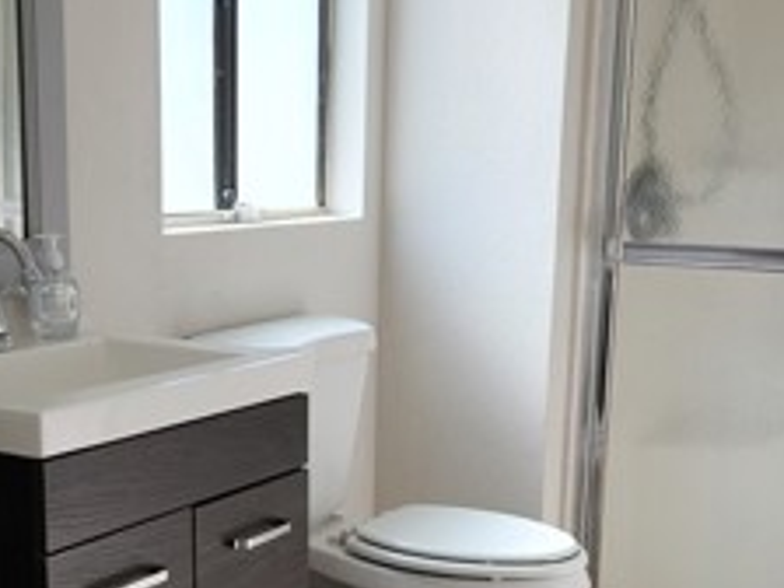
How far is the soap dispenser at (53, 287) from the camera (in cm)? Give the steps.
Edge pixels: (53, 233), (53, 340)
True size ~ 16.8 cm
Size in pixels = 340 - 233 = 107 px
Focal length ~ 1490 px
Depth = focal length * true size / size in pixels = 1490 * 16.8 / 107 = 233.9 cm
